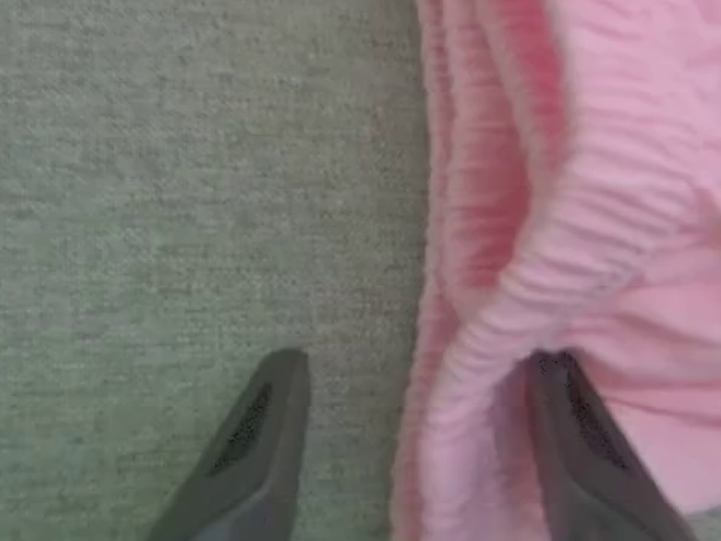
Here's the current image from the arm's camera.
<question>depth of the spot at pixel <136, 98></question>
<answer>Roughly 11.6 cm.</answer>
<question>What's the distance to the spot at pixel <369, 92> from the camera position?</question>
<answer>Roughly 12.6 cm.</answer>
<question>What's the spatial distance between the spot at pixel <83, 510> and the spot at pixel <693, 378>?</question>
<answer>Roughly 9.0 cm.</answer>
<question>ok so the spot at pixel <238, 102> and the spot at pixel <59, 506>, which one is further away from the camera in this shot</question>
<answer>The spot at pixel <238, 102>.</answer>
